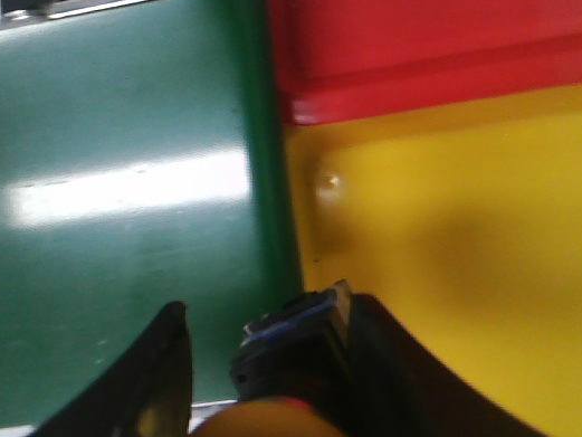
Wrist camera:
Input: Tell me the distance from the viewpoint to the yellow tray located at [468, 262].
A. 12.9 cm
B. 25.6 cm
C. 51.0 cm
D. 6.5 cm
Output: B
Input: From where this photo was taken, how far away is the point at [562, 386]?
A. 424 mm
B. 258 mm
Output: B
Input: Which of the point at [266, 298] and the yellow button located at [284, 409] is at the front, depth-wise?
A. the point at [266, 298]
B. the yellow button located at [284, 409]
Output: B
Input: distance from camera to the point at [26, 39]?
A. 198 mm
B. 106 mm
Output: A
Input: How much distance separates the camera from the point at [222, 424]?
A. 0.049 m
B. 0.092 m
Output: B
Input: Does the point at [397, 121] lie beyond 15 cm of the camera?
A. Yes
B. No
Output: A
